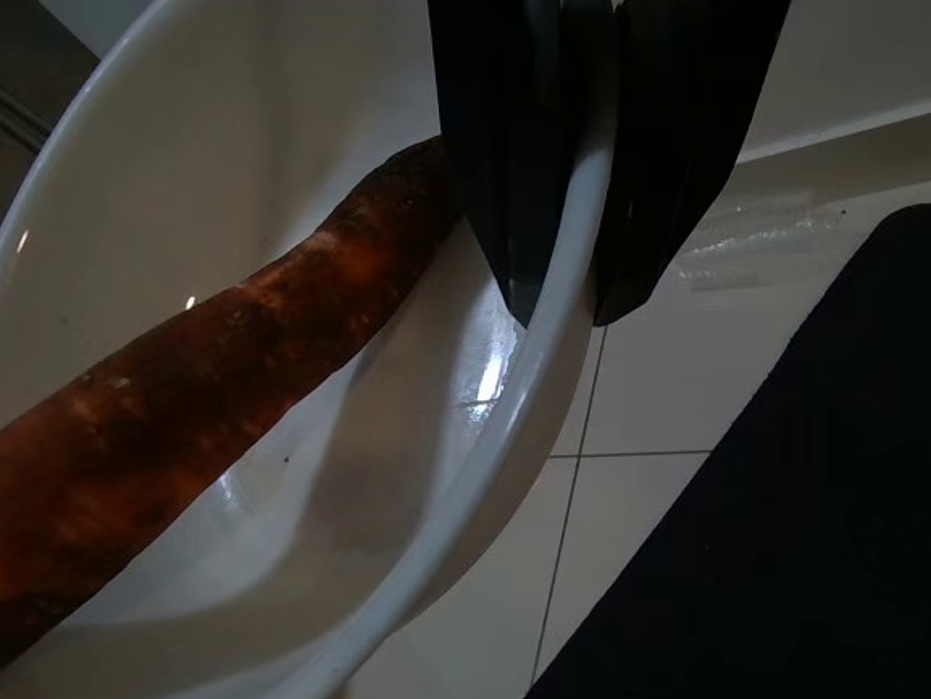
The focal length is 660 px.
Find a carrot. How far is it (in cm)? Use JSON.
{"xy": [105, 460], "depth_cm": 9.5}
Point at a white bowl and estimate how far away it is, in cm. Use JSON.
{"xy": [231, 120], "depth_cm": 15.5}
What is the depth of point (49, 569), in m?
0.09
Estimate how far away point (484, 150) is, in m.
0.07
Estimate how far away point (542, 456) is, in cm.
8.0
